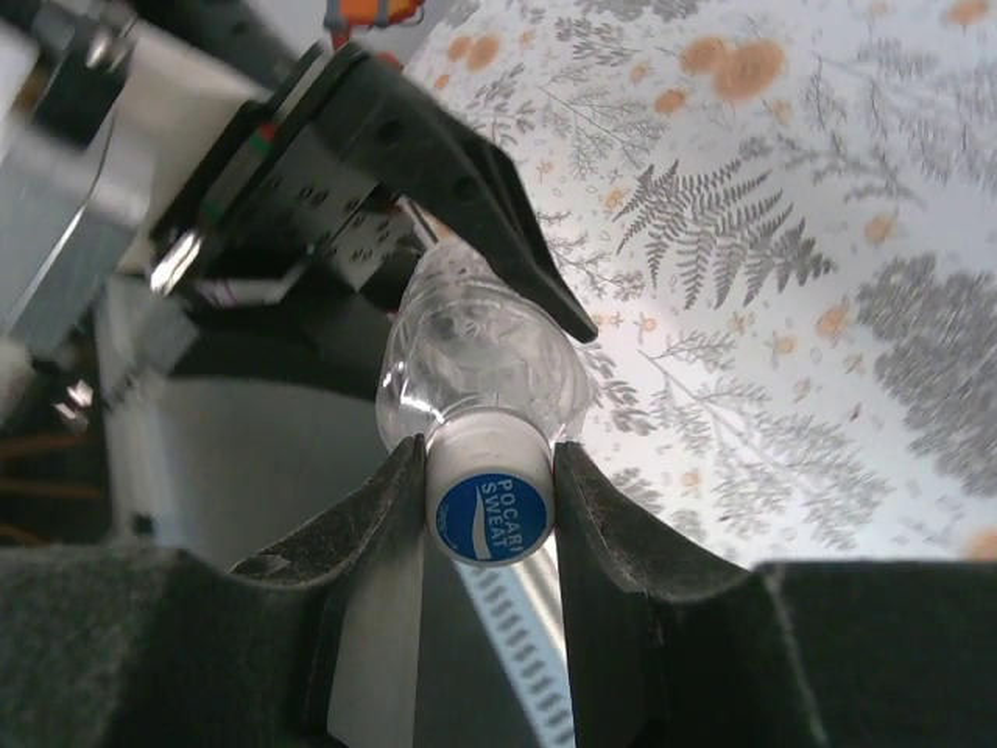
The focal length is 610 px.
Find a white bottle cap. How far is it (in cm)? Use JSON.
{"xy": [489, 479], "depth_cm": 12.8}
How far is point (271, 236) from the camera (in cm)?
17.3
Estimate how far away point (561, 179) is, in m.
0.495
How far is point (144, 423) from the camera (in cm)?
84.9
